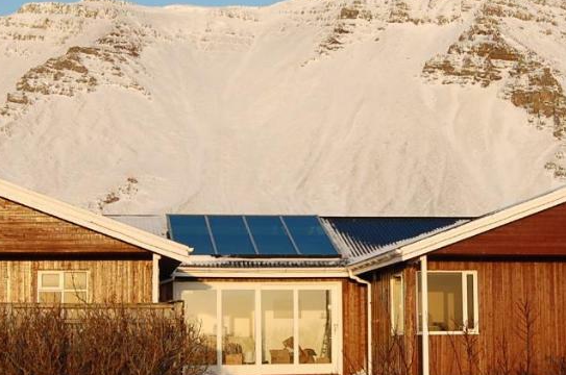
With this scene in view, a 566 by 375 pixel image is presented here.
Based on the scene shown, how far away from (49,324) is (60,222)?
25.0 ft

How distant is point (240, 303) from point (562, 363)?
37.4 feet

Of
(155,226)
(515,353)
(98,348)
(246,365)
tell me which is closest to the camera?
(98,348)

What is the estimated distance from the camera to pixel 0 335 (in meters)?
15.1

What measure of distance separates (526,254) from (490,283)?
36.2 inches

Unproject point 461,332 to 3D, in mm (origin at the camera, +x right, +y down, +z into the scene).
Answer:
(3438, 2804, 22961)

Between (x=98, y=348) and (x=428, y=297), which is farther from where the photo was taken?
(x=428, y=297)

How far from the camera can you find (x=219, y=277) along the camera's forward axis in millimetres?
26321

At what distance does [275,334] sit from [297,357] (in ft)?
2.38

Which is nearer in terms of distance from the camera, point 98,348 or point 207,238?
point 98,348

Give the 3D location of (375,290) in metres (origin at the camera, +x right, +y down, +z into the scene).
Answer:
(2.04, 2.25, 26.17)

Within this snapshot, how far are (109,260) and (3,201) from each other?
227 cm

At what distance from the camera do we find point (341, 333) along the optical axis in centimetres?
2649

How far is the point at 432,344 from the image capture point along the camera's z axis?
75.6 ft

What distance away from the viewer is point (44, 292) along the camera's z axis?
2314 cm

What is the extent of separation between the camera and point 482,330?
2315 cm

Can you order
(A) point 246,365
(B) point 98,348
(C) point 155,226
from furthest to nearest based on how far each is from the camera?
(C) point 155,226 → (A) point 246,365 → (B) point 98,348

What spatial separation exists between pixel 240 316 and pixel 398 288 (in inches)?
160

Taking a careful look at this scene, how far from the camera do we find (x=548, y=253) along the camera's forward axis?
76.2 ft

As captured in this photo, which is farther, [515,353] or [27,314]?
[515,353]

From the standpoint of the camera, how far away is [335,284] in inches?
1051

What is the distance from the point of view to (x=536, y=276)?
77.2ft

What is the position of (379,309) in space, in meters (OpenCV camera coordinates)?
(2.09, 2.64, 25.68)
